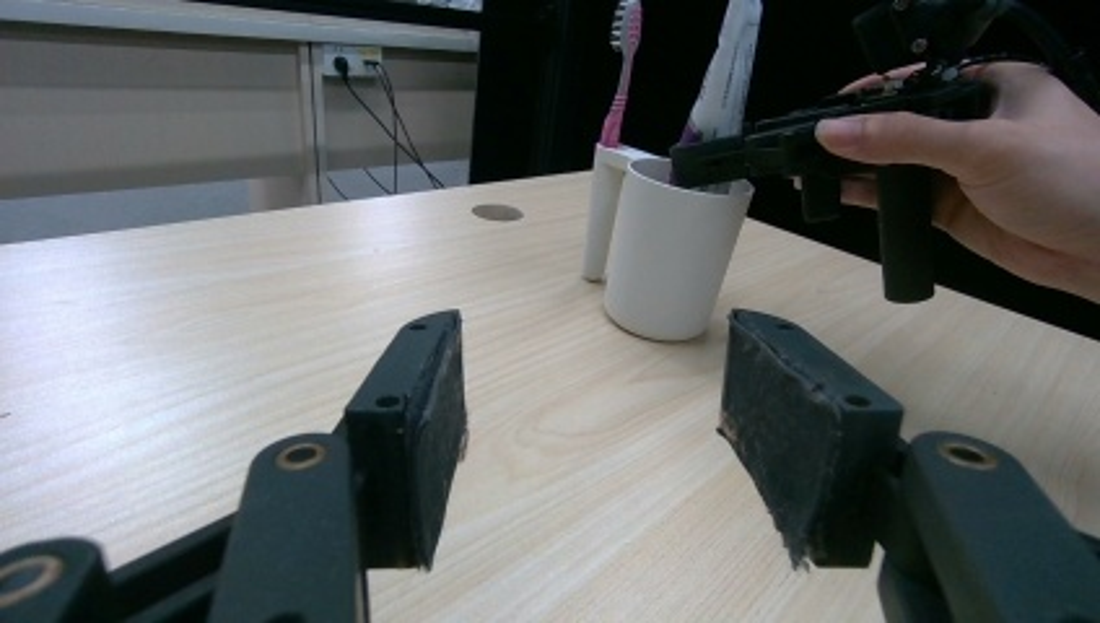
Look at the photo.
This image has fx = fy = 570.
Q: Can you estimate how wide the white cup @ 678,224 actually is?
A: 6.8 centimetres.
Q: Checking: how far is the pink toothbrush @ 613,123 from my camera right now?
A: 36.5 centimetres.
